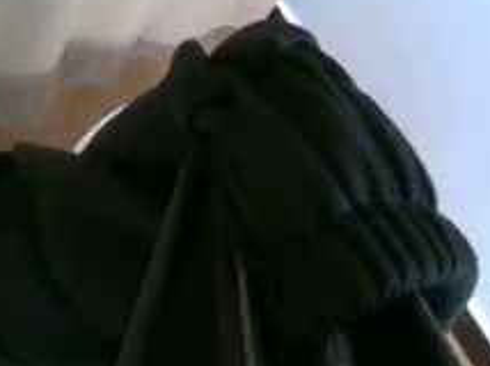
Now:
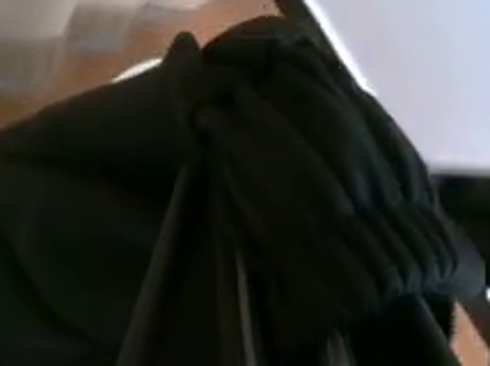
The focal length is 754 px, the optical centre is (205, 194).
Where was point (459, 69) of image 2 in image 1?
[449, 100]
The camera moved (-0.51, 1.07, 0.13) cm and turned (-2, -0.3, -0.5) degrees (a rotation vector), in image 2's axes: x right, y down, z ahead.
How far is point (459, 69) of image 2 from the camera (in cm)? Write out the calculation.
In image 1: (449, 100)
Lens distortion: small
Without the rotation = (449, 100) rotated by (2, 0.3, 0.5) degrees = (456, 75)
Disparity in y = 75 - 69 = 6 px, too small to triangulate
Estimated depth ~ 135.4 cm
